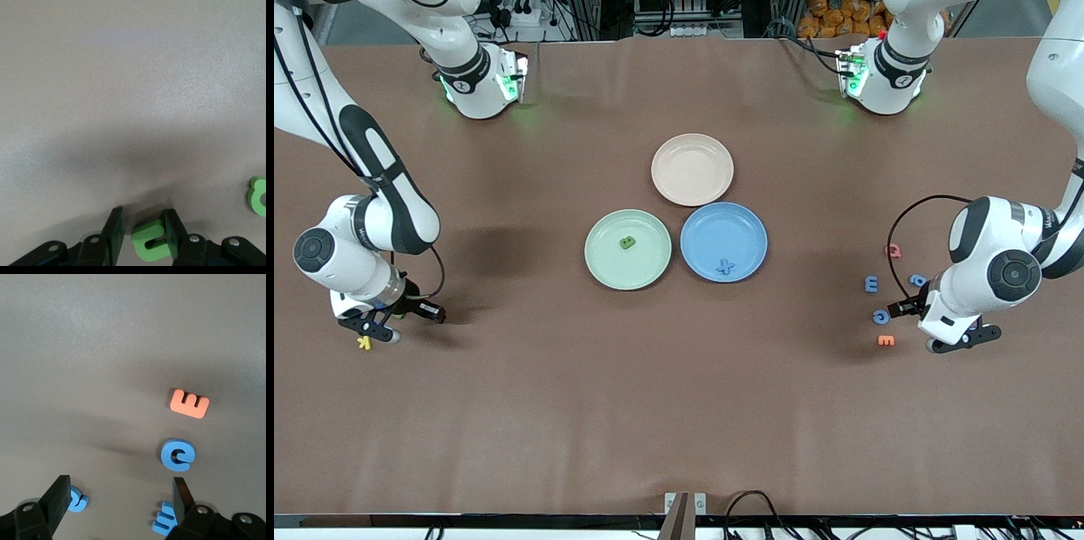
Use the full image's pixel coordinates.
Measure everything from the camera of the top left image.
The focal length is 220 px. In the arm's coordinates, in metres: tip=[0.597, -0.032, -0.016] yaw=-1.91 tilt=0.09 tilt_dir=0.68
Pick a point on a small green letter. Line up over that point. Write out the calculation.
Small green letter: at (150, 240)
Going straight down, the gripper lands at: (145, 221)
Gap right in the picture ≈ 0.005 m
Gap up in the picture ≈ -0.009 m
Picture right, in the arm's axes = (cos(yaw), sin(yaw)) = (cos(-1.91), sin(-1.91)) = (-0.333, -0.943)
Picture up, in the arm's axes = (-sin(yaw), cos(yaw)) = (0.943, -0.333)
Move = gap right × picture right + gap up × picture up = 0.005 × (-0.333, -0.943) + (-0.009) × (0.943, -0.333) = (-0.010, -0.002) m
New position = tip + move = (0.597, -0.032) + (-0.010, -0.002) = (0.587, -0.034) m
Length of the move = √((-0.010)² + (-0.002)²) = 0.010 m
Already lined up (within 0.02 m)? 0.010 < 0.02, so yes
